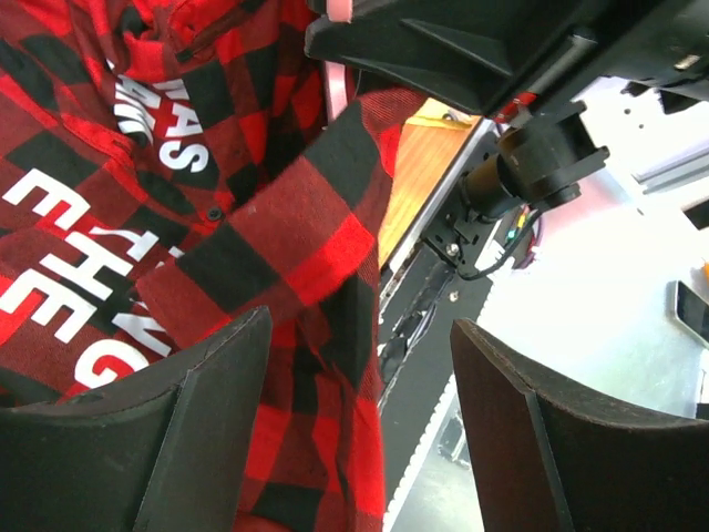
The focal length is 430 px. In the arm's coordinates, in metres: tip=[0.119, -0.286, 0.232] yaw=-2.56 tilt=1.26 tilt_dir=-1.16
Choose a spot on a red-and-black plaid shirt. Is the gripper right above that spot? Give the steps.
Red-and-black plaid shirt: at (168, 202)
Where the gripper would land: (233, 376)
Error right in the image ≈ -0.068 m
Error up in the image ≈ 0.110 m
Image right, in the arm's axes = (cos(yaw), sin(yaw)) = (cos(-2.56), sin(-2.56)) = (-0.836, -0.549)
Image up, in the arm's axes = (-sin(yaw), cos(yaw)) = (0.549, -0.836)
Move = error right × image right + error up × image up = -0.068 × (-0.836, -0.549) + 0.110 × (0.549, -0.836) = (0.117, -0.055) m
Goal = tip + move = (0.119, -0.286) + (0.117, -0.055) = (0.236, -0.341) m
Distance to move = √(0.117² + (-0.055)²) = 0.129 m
Lined up (within 0.02 m)? 0.129 ≥ 0.02, so no
